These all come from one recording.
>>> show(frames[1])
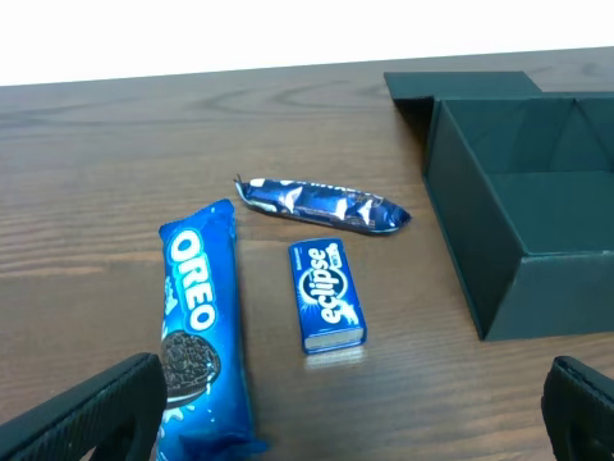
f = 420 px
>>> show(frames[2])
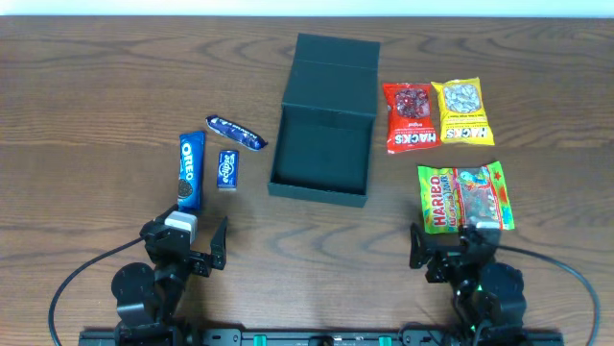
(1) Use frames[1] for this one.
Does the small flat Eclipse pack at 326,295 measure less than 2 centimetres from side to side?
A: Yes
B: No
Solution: B
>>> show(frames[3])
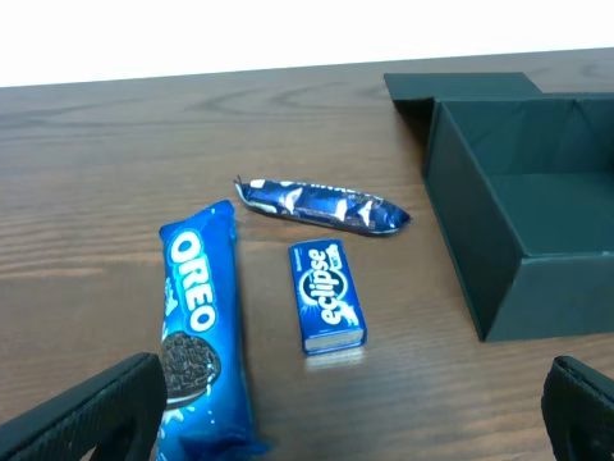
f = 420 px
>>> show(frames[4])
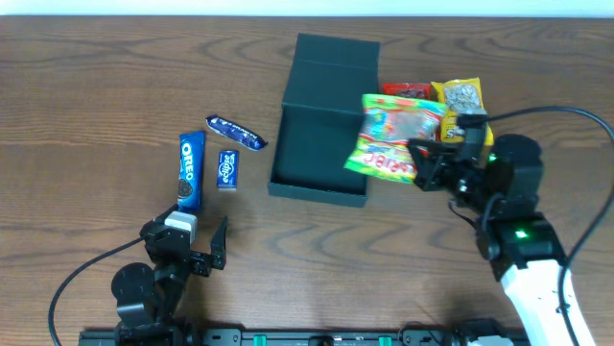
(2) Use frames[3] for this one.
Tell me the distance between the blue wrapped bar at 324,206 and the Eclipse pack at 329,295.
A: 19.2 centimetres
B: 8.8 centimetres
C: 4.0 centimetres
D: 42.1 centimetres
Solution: B
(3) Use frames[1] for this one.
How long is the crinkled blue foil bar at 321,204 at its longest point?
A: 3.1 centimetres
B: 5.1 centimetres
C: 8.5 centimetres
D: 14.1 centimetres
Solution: D
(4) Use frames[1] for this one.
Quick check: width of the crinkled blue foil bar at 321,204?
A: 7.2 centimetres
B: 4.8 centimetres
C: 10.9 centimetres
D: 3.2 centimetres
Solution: D
